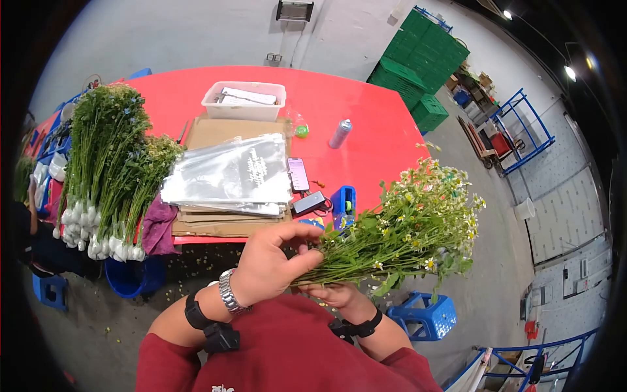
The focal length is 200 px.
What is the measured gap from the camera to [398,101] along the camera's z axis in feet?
4.884

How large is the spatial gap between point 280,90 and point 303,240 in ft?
3.245

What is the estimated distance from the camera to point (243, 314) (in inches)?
12.47

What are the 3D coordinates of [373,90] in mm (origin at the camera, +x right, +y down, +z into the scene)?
(457, -977, 1478)

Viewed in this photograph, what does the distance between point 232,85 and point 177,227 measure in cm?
78.6

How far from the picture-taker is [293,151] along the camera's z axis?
100.8 centimetres

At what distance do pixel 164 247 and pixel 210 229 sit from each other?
223 mm

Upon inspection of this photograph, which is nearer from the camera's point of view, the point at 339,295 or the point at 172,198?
the point at 339,295

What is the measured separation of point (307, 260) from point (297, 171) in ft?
2.218

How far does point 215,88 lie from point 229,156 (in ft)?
1.543

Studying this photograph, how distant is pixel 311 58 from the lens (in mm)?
1852

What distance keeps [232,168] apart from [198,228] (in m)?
0.263

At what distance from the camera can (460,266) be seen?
0.648 feet

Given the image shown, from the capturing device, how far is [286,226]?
25.6cm

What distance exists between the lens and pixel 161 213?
1.957ft

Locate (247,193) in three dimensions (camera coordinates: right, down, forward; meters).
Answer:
(-0.267, -0.041, 0.704)

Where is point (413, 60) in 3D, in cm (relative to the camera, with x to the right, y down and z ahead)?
(136.5, -210.3, 212.6)

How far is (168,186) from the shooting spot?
0.607 m

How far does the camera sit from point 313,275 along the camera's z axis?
0.293m

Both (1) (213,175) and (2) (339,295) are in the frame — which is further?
(1) (213,175)
